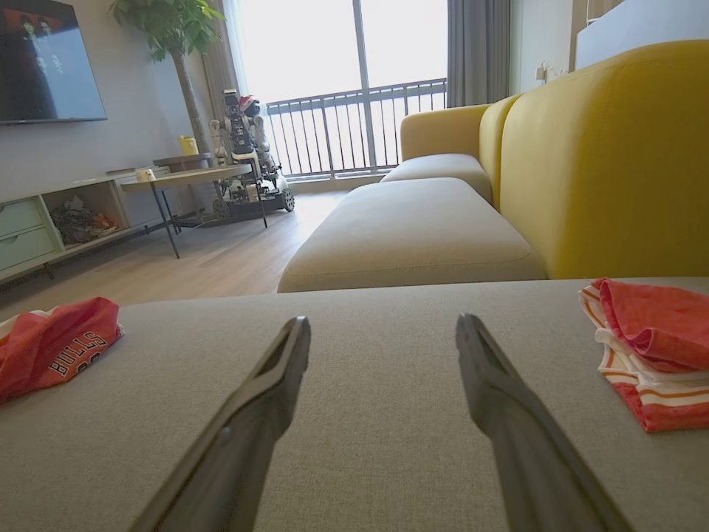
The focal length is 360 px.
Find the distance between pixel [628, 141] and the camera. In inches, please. About 22.0 inches.
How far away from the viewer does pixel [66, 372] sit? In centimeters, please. About 41.2 centimeters.
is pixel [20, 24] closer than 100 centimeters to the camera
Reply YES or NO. NO.
